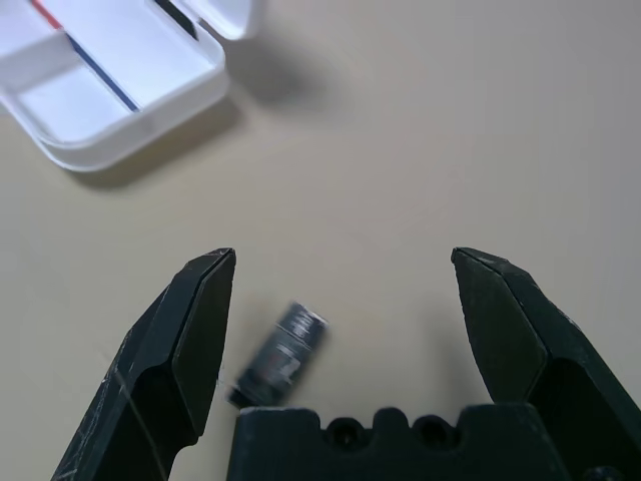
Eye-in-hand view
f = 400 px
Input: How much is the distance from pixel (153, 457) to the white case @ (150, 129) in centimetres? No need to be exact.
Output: ~14 cm
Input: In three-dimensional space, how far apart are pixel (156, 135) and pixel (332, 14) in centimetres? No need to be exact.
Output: ~15 cm
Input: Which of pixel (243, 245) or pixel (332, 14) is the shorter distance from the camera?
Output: pixel (243, 245)
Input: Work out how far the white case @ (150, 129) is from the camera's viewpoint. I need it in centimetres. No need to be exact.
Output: ~18 cm
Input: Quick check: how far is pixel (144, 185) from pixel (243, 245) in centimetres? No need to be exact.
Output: ~5 cm
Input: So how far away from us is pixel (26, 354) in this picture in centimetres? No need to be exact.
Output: ~14 cm
